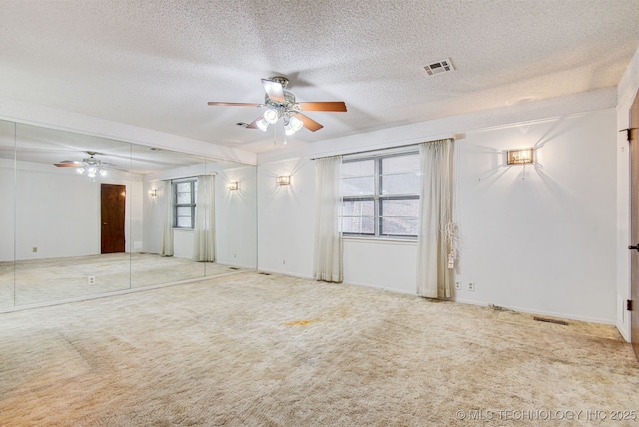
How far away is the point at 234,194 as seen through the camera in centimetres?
636

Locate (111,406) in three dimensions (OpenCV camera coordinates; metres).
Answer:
(-1.33, 1.23, 1.85)

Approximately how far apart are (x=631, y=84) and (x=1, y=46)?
218 inches

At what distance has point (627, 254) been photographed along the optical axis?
291cm

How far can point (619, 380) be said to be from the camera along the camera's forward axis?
2.16 m

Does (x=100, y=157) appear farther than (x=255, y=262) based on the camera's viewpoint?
No

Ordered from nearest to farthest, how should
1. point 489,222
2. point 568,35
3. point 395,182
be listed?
point 568,35 < point 489,222 < point 395,182

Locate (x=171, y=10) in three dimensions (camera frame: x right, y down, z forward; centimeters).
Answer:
(-102, -140, 200)

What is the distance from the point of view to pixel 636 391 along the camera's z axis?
203 cm

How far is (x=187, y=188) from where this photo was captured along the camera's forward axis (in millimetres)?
5667

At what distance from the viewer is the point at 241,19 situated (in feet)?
6.87

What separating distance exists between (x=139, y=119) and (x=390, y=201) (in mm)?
4107

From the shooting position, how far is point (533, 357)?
8.24ft

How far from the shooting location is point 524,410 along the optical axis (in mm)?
1836

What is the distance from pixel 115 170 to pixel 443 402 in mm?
5301

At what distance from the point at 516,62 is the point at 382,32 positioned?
1.43m

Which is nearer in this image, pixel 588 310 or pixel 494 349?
pixel 494 349

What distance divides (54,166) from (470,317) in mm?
5981

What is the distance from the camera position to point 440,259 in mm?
4191

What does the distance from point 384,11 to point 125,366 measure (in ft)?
11.0

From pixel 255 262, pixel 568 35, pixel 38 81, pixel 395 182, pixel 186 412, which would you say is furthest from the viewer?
pixel 255 262

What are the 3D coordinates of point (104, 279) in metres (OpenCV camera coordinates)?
(-3.36, 1.03, 4.53)
